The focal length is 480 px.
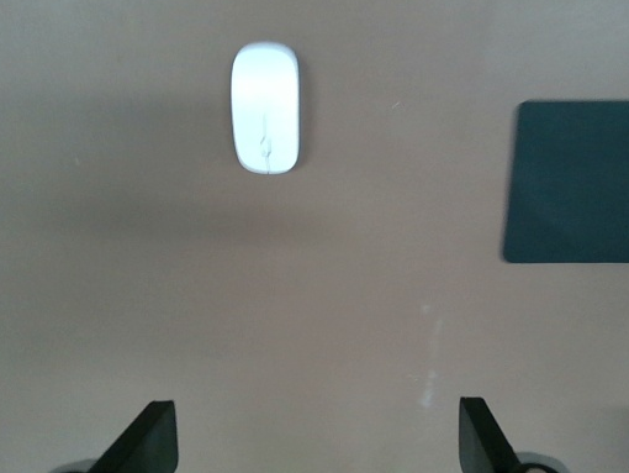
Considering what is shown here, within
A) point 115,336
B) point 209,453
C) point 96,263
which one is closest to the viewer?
point 96,263

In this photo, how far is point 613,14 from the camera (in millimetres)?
381

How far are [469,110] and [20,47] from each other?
0.40 metres

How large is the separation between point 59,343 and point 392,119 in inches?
17.33

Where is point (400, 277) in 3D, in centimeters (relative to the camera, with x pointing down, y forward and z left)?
(4.2, 49.2, -8.9)

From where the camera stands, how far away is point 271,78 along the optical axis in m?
0.42

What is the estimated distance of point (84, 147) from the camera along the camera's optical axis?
1.527 ft

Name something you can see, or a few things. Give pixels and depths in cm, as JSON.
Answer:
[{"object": "mouse", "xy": [265, 106], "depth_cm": 42.9}]

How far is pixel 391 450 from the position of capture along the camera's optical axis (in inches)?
22.91

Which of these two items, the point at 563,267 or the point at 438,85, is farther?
the point at 563,267

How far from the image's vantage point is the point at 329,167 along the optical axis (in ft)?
1.49

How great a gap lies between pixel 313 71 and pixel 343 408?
1.234 feet

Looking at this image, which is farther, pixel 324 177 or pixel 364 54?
pixel 324 177

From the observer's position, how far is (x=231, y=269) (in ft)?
1.65

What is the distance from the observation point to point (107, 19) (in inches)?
16.50

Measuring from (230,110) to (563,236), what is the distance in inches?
13.64

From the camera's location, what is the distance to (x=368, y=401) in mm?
556

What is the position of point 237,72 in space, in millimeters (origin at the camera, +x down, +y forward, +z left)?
(-144, 420, 67)
